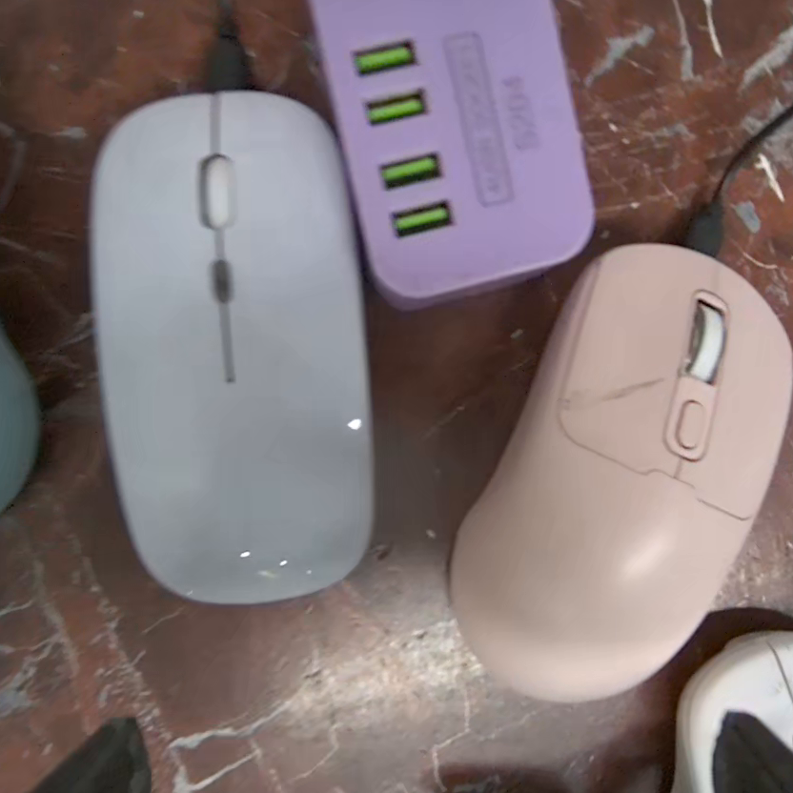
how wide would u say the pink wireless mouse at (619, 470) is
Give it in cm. 5.7 cm
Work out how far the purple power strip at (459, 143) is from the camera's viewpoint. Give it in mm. 134 mm
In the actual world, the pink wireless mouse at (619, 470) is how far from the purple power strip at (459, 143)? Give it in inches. 2.9 in
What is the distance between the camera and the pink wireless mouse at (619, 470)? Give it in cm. 13.8 cm
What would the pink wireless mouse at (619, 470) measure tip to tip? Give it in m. 0.108 m
